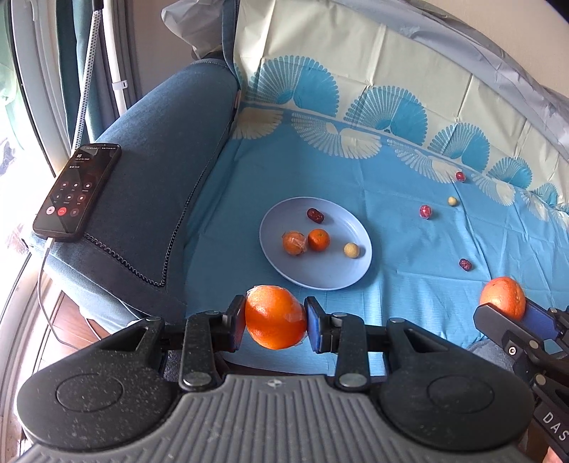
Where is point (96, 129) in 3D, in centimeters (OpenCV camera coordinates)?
(-59.9, -35.9, 67.6)

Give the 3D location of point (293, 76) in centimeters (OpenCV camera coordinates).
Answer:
(4.2, -43.1, 61.4)

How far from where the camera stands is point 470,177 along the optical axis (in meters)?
0.68

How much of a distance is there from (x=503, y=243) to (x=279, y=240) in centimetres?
61.0

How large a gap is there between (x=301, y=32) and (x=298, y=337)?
711 millimetres

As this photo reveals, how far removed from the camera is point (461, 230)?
527 mm

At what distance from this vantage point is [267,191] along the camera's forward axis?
0.52m

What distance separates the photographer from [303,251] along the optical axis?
1.383 ft

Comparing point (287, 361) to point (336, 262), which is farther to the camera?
point (336, 262)

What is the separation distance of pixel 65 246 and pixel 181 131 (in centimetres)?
27.9

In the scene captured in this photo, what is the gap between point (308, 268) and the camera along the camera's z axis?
0.41 m

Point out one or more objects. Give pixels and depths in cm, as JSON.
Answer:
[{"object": "blue patterned cloth", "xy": [409, 249], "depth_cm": 47.3}, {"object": "phone", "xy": [76, 191], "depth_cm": 24.4}, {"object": "light blue plate", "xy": [341, 278], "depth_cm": 41.0}, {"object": "red date", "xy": [315, 214], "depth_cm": 47.4}, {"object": "pale round fruit", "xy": [351, 250], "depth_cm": 43.0}]

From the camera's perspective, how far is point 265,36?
0.54m

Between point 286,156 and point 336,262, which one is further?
point 286,156

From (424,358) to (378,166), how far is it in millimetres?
645

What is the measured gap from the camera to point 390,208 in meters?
0.54

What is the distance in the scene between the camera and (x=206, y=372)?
0.06 meters

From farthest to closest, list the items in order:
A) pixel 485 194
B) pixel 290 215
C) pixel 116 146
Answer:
pixel 485 194
pixel 290 215
pixel 116 146
